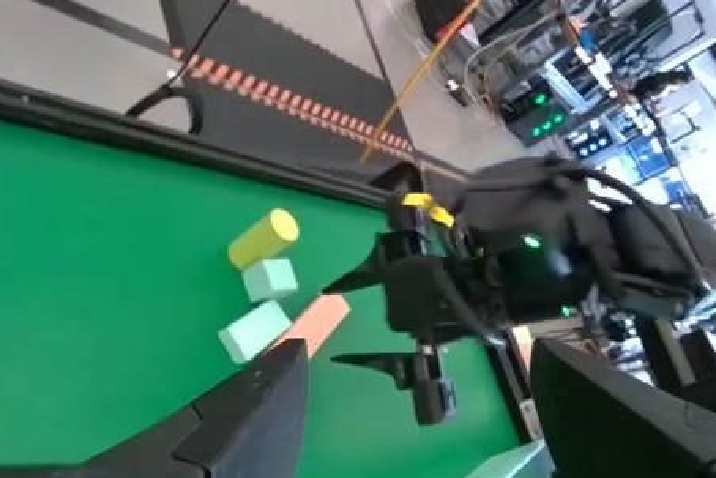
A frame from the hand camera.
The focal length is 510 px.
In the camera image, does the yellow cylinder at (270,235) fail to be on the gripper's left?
no
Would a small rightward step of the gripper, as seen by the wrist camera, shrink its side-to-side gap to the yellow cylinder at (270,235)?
no
